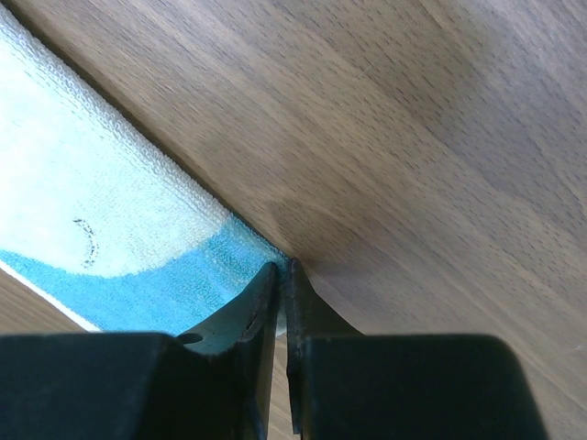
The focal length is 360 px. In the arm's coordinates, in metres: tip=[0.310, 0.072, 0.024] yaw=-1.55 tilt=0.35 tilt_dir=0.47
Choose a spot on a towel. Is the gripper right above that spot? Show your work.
Towel: at (111, 233)
Where the gripper would land: (282, 269)
Offset right in the image ≈ -0.071 m
Offset up in the image ≈ 0.012 m
Image right, in the arm's axes = (cos(yaw), sin(yaw)) = (cos(-1.55), sin(-1.55)) = (0.021, -1.000)
Image up, in the arm's axes = (-sin(yaw), cos(yaw)) = (1.000, 0.021)
Move = offset right × image right + offset up × image up = -0.071 × (0.021, -1.000) + 0.012 × (1.000, 0.021) = (0.011, 0.071) m
Target = tip + move = (0.310, 0.072) + (0.011, 0.071) = (0.321, 0.143) m
Distance to move = √(0.011² + 0.071²) = 0.072 m
Lined up (within 0.02 m)? 0.072 ≥ 0.02, so no
